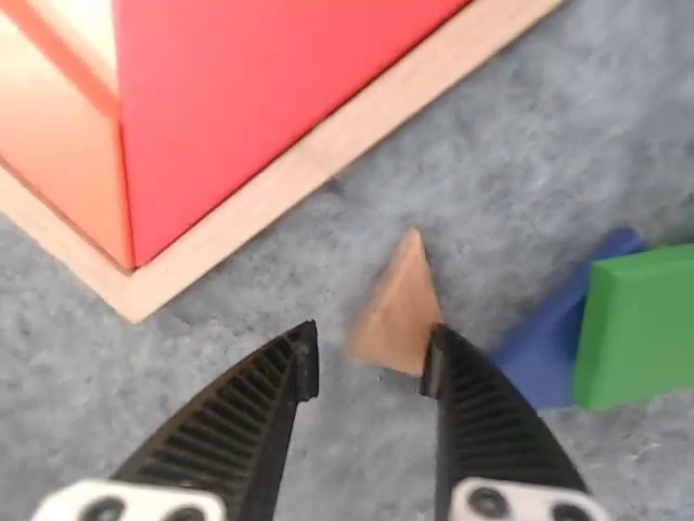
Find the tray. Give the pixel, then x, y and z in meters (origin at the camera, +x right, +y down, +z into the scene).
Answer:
(292, 174), at (-0.011, -0.017, 0.104)

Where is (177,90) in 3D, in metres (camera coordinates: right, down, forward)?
(-0.032, -0.032, 0.096)

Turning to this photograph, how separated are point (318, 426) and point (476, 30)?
11.3cm

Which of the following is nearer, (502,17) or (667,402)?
(502,17)

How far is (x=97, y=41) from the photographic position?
0.316 ft

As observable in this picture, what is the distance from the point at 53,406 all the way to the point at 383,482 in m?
0.103

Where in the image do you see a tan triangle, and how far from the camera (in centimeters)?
(397, 308), 12.0 centimeters

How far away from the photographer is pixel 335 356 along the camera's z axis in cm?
13.6

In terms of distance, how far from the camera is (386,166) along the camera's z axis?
0.367 feet

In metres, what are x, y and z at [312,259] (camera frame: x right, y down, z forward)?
(-0.007, 0.001, 0.123)

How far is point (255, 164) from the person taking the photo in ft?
0.336

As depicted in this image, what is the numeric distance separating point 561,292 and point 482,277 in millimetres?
18

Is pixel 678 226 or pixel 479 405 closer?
pixel 479 405

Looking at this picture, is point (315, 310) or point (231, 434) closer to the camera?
point (231, 434)

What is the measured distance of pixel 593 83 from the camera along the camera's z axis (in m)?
0.102

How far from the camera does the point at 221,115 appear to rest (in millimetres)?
98

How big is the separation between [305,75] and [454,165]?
0.129 ft

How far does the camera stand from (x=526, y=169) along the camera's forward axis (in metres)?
0.111

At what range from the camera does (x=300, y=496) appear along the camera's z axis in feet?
0.532
